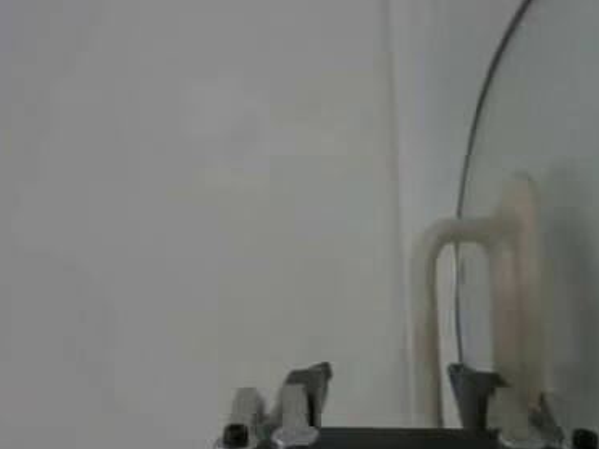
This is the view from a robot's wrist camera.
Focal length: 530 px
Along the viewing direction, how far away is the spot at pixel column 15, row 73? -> I'd say 51.3 centimeters.
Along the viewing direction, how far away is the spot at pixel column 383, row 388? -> I'd say 47.8 centimeters.
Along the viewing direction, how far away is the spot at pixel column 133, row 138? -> I'd say 50.6 centimeters.
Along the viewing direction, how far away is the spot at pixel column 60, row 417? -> I'd say 48.2 centimeters.
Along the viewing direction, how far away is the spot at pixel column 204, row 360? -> I'd say 48.4 centimeters.
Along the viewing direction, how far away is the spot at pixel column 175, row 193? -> I'd say 50.0 centimeters.
